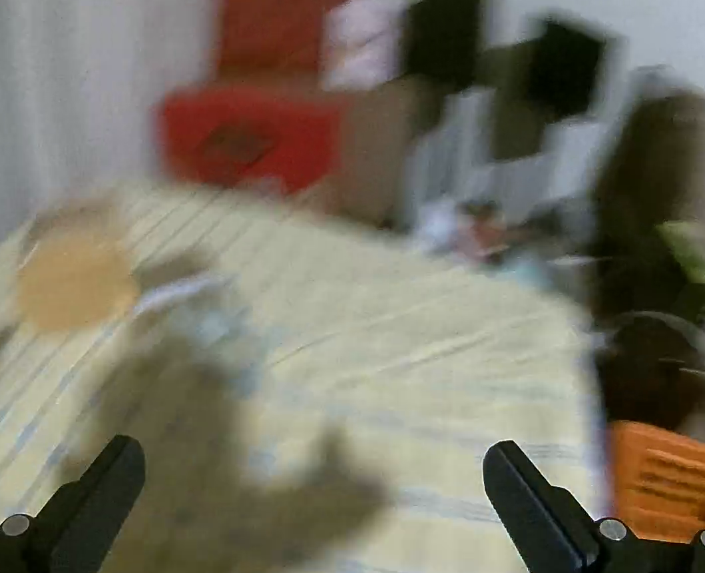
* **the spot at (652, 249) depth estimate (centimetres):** 57
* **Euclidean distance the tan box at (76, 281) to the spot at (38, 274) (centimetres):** 3
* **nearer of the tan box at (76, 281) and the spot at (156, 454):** spot at (156, 454)
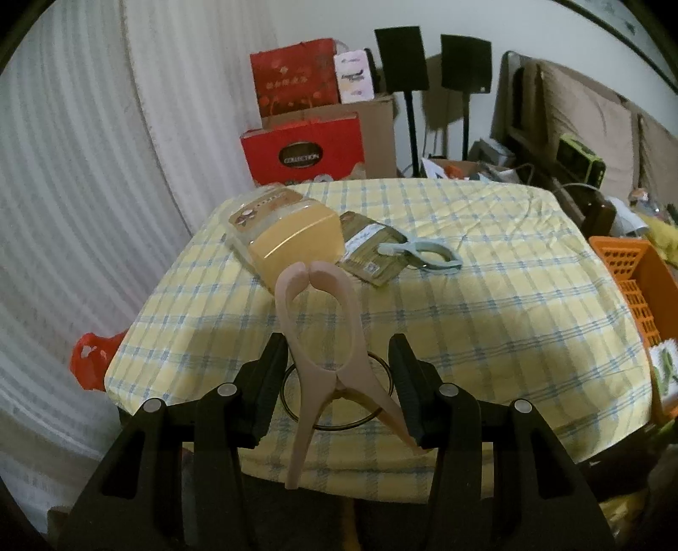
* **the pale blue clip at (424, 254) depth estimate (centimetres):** 26
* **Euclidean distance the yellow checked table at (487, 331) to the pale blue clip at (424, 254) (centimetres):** 11
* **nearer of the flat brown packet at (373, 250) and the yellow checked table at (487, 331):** yellow checked table
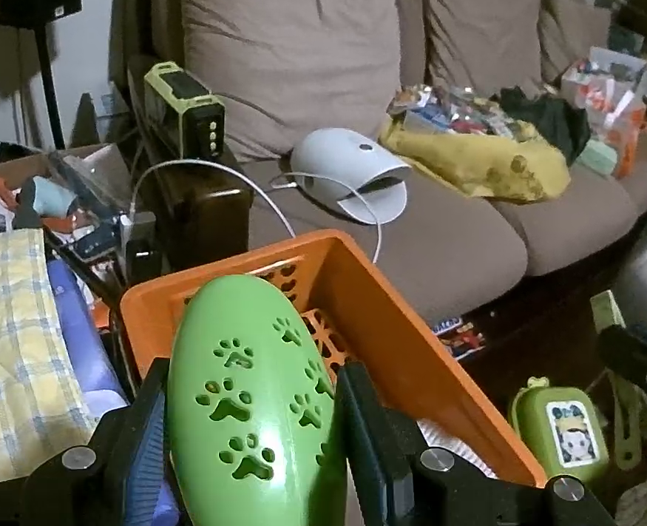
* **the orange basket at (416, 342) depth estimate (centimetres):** 39
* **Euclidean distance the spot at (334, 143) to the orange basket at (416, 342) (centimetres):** 47
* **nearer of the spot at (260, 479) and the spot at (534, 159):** spot at (260, 479)
